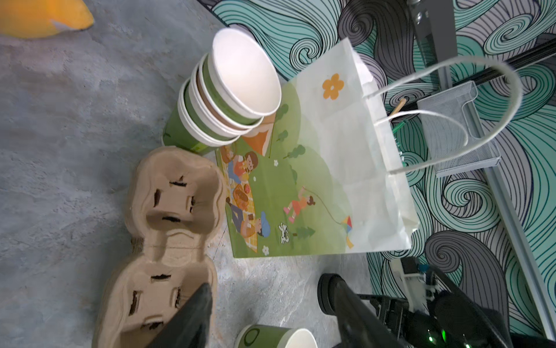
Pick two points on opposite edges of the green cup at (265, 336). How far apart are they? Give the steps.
True size ≈ 11.9 cm
Opposite edges: (238, 336), (312, 336)
Size in the image = 312 - 238 = 74 px
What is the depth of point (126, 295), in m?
0.178
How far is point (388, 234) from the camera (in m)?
0.188
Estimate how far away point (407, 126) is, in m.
0.825
